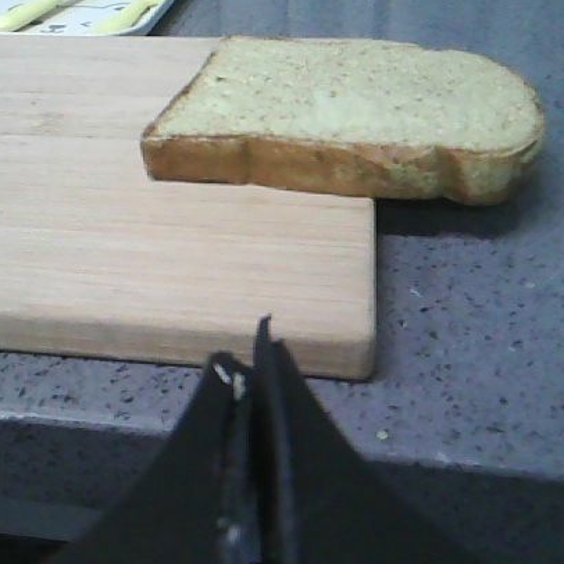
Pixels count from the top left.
Prompt: Relative to my gripper, is the bread at pixel [327, 115] on the left or the right?
Response: right

Prompt: The bread at pixel [327, 115] — how far ahead of the fingertips along the approach axis? In inches, please. A rough figure will do. Leave out the unit.
Response: 6

